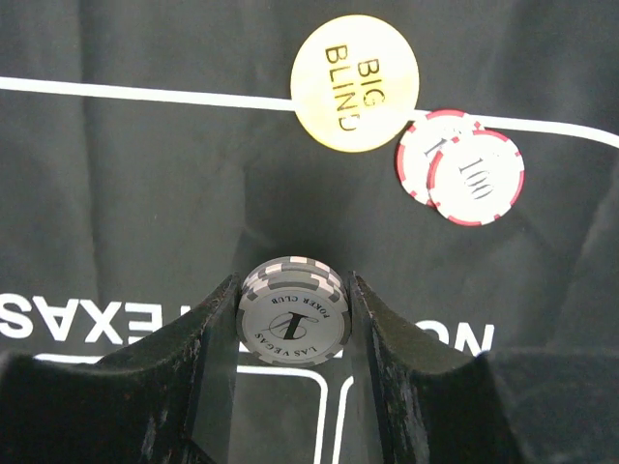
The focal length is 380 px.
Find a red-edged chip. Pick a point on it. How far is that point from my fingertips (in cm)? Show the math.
Where the fingertips would meet: pixel (296, 284), depth ≈ 14.9 cm
Red-edged chip: pixel (476, 178), depth ≈ 15.8 cm
Forward = object depth - fingertip depth = 15.8 - 14.9 = 0.9 cm
Right of the fingertips ≈ 7.5 cm
Down from the fingertips ≈ -4.3 cm
Straight-line distance = √(forward² + right² + down²) = √(0.9² + 7.5² + (-4.3)²) = 8.7 cm
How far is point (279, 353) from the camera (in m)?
0.135
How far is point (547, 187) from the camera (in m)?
0.167
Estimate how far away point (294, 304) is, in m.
0.126
